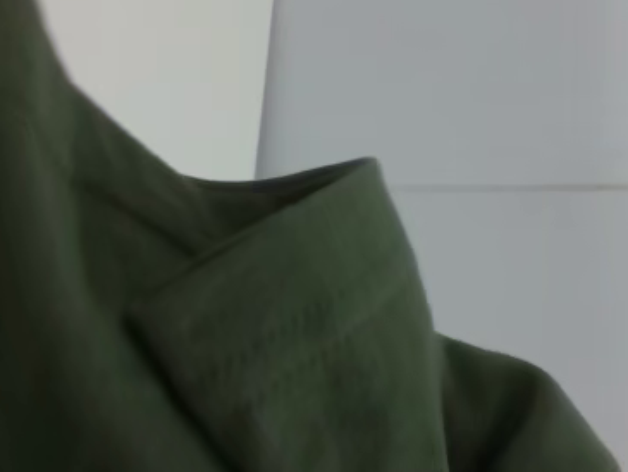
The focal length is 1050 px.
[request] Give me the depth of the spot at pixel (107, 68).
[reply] 0.460 m
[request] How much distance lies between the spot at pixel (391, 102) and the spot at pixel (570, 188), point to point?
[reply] 0.174 m
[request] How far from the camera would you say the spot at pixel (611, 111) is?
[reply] 0.929 m
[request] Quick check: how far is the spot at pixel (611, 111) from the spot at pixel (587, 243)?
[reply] 0.129 m
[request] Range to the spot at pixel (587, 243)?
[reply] 0.878 m
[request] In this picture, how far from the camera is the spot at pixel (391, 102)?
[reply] 0.954 m
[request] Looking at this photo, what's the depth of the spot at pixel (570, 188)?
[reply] 0.902 m
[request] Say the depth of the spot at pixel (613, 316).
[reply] 0.848 m
